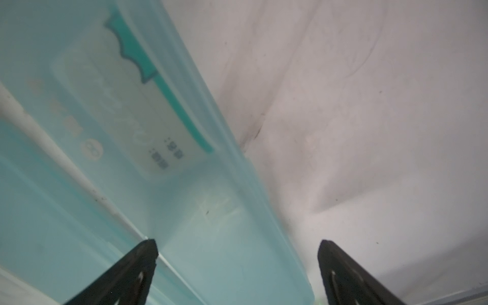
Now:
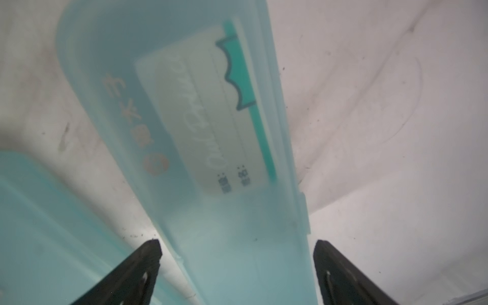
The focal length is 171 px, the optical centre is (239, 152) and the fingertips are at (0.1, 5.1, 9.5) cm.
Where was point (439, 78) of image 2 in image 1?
out of view
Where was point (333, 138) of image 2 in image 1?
[286, 76]
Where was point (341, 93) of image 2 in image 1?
[285, 18]
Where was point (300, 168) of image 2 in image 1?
[255, 115]
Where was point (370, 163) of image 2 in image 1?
[338, 104]
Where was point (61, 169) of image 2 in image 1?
[30, 131]
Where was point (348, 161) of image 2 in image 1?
[310, 103]
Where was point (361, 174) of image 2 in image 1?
[329, 118]
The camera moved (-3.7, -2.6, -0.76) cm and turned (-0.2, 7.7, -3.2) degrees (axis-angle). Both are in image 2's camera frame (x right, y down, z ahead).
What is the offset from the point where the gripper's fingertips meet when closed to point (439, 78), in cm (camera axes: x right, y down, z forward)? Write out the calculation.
Same point in image 1: out of view, so can't triangulate
Depth ~ 8.4 cm
Right of the camera ~ 9.9 cm
Down from the camera ~ -3.4 cm
From the fingertips = (right, down, depth) - fingertips = (9.9, -3.4, 8.4) - (0.1, 5.1, 9.5) = (9.8, -8.5, -1.1) cm
Between the fingers? no
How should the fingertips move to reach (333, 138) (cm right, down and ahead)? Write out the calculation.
Same point in image 1: (286, 76)
Lens distortion: small
With the camera's turn undone = (286, 76) rotated by (0.2, -7.7, 3.2) degrees = (266, 80)
Disparity in x = 266 - 333 = -67 px
Pixels from centre = 266 - 239 = 27 px
Depth = (focal length * move right - pixels from centre * move ahead) / disparity = (171 * (-3.7) - 27 * (-0.76)) / (-67) = (-632.7 - (-20.52)) / (-67) = -612.18 / (-67) = 9.1 cm
Right of the camera = (x - centre x) * depth / focal length = (333 - 239) * 9.1 / 171 = 5.0 cm
Down from the camera = (y - centre y) * depth / focal length = (138 - 152) * 9.1 / 171 = -0.7 cm
From the fingertips = (right, down, depth) - fingertips = (5.0, -0.7, 9.1) - (0.1, 5.1, 9.5) = (4.9, -5.8, -0.4) cm
Between the fingers? no
